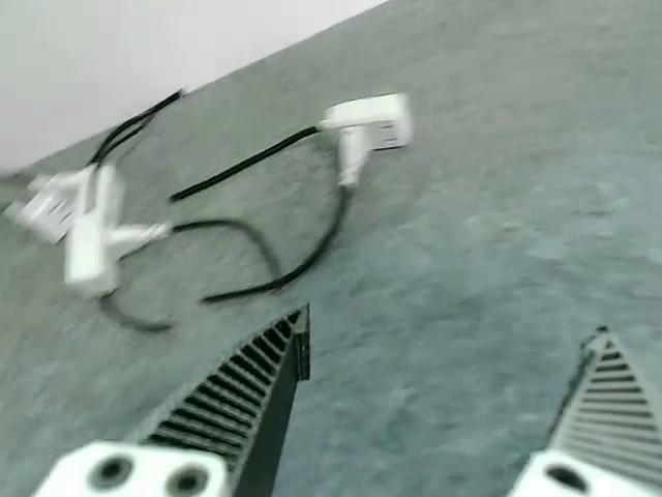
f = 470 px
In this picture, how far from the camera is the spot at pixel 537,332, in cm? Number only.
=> 21.0
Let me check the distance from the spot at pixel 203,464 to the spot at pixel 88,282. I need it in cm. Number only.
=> 25.5
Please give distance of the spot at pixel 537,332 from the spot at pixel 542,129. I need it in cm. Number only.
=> 12.7
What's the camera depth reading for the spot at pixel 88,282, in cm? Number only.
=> 29.3
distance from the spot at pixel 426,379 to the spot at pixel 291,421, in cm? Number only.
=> 6.8
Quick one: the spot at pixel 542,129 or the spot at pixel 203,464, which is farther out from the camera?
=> spot at pixel 542,129
